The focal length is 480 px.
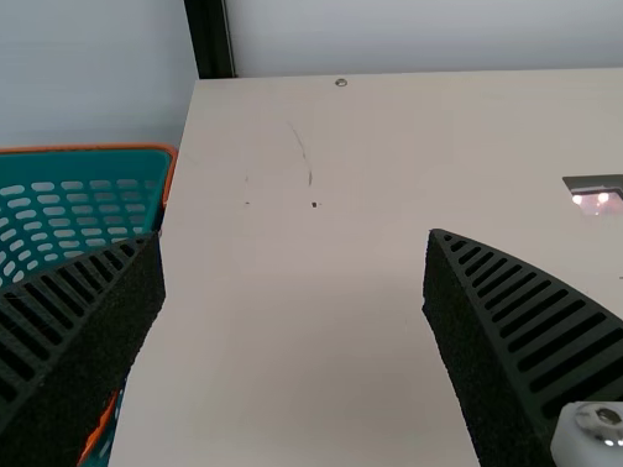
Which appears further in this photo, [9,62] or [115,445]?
[9,62]

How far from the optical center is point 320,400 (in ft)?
0.991

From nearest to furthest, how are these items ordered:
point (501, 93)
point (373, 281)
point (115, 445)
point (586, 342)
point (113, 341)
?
point (586, 342), point (113, 341), point (115, 445), point (373, 281), point (501, 93)

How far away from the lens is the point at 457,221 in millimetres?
406

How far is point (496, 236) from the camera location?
1.293ft

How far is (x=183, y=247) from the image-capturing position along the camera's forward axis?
1.280ft

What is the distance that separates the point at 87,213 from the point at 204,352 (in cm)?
37.3

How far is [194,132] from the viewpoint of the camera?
49.6 cm

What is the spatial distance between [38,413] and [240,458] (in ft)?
0.735

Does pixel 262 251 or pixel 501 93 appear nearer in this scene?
pixel 262 251

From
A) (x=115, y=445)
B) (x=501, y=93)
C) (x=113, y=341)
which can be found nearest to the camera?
(x=113, y=341)

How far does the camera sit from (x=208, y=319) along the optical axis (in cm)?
34.4

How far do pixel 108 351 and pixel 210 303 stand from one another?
9.95 inches

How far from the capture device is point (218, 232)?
0.401 metres

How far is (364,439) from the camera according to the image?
28.6 centimetres

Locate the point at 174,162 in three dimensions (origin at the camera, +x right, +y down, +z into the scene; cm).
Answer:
(-13.9, -7.2, 49.6)

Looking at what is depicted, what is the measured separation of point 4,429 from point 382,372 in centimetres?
26.7

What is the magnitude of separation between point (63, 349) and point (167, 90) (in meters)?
0.597

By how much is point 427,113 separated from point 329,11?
0.568 feet

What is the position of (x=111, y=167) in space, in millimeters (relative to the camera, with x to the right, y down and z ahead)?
(-235, -78, 574)

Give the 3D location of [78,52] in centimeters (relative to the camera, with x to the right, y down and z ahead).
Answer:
(-28.0, -21.8, 58.6)

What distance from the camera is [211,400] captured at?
304 millimetres

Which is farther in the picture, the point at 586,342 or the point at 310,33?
the point at 310,33
